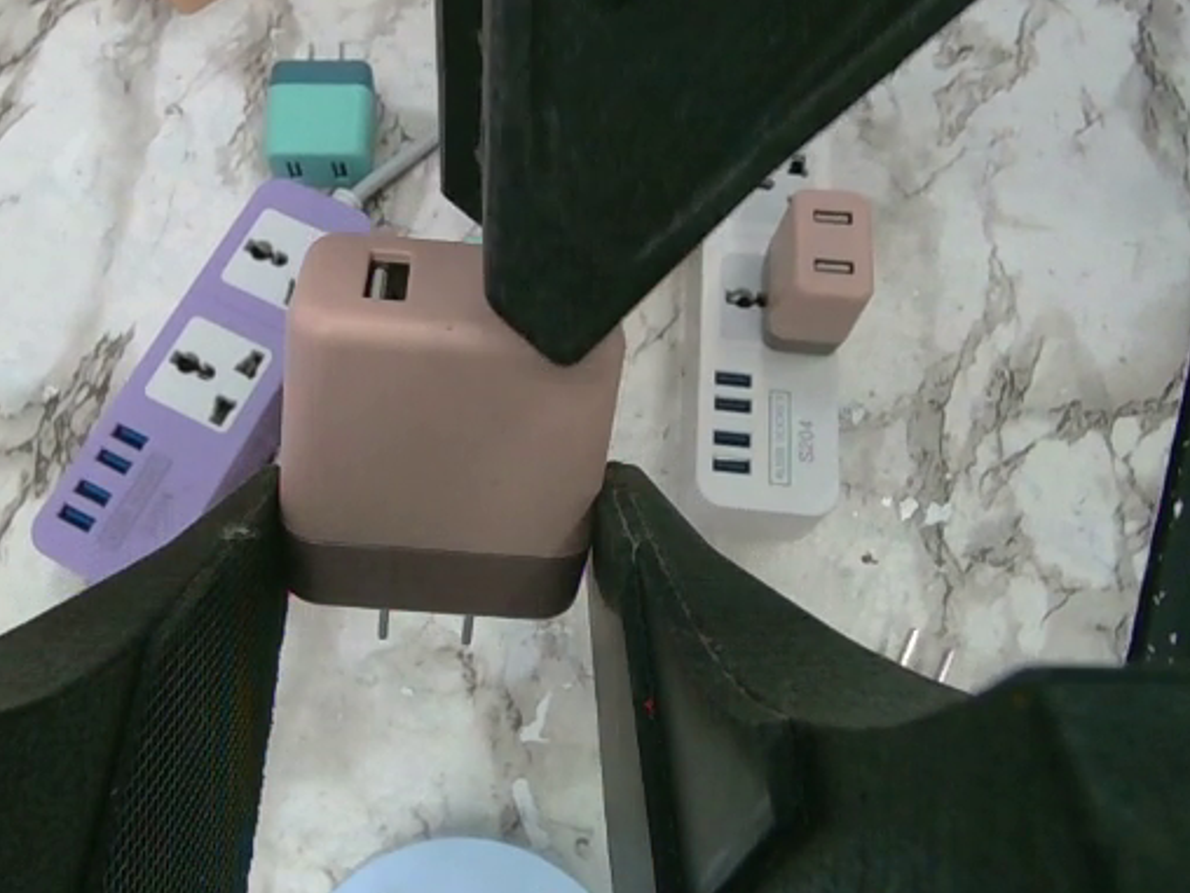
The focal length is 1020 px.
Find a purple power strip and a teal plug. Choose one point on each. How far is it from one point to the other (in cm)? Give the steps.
Purple power strip: at (188, 430), depth ≈ 34.3 cm
Teal plug: at (319, 90), depth ≈ 40.2 cm
Difference across the image ≈ 13.5 cm
Depth difference = 40.2 - 34.3 = 5.9 cm
Distance = sqrt(difference across the image^2 + depth difference^2) = sqrt(13.5^2 + 5.9^2) = 14.7 cm
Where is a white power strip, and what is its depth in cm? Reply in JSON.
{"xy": [762, 394], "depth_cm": 35.0}
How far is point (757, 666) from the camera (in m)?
0.076
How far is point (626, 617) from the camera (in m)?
0.107
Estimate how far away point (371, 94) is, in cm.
40.5
